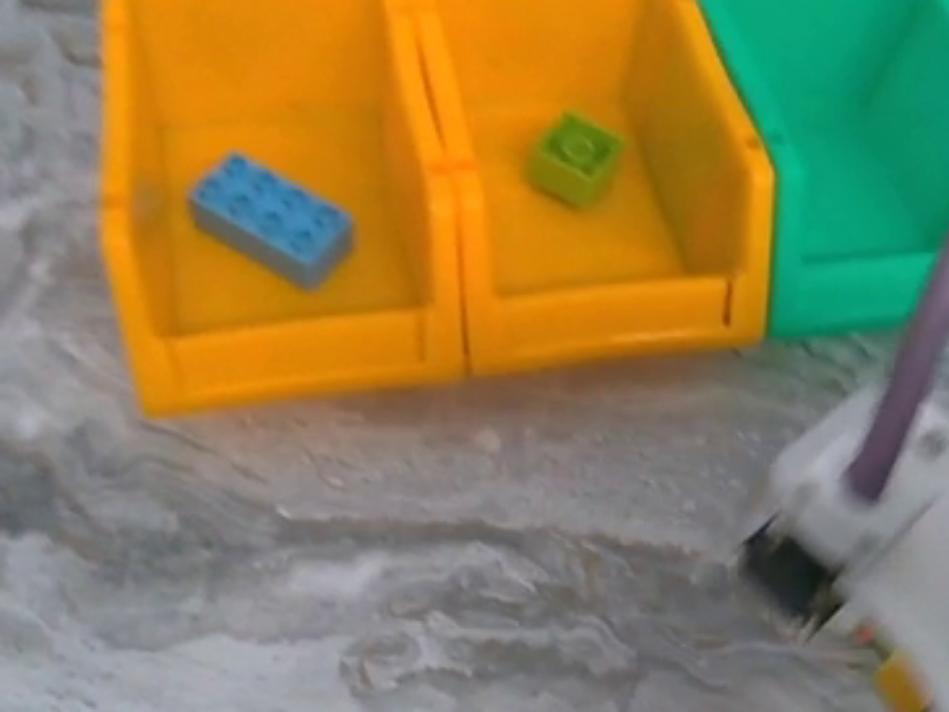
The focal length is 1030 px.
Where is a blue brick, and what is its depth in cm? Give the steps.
Position in the image: (269, 217)
Edges: (201, 177), (340, 260)
Size in the image = √((340 − 201)² + (260 − 177)²) = 162 px
Physical size ≈ 6.8 cm
Distance = focal length × physical size ÷ size in the image = 1030 × 6.8 ÷ 162 = 43.2 cm
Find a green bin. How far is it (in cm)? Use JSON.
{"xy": [869, 97], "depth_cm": 49.9}
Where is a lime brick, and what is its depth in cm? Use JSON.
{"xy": [574, 157], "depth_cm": 45.1}
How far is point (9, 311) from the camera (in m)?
0.42
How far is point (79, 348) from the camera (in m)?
0.41
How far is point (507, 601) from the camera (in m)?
0.38
